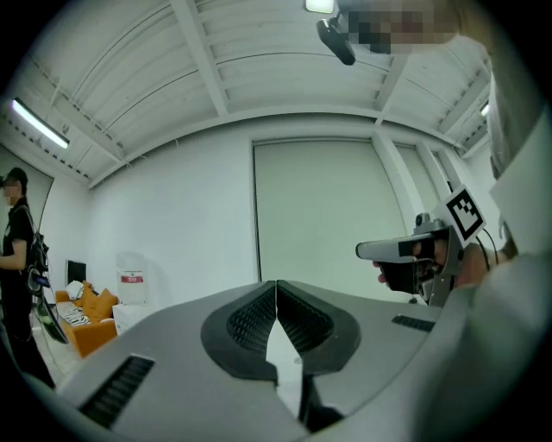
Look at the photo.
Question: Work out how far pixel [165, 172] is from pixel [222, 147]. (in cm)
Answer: Around 79.5 cm.

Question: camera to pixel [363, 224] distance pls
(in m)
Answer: About 1.119 m.

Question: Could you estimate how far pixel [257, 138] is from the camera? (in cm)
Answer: It's roughly 139.5 cm from the lens.

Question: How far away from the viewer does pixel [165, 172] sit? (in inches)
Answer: 49.0 in.

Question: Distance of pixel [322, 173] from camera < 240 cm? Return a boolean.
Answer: True

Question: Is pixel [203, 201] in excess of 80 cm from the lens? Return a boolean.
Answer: True

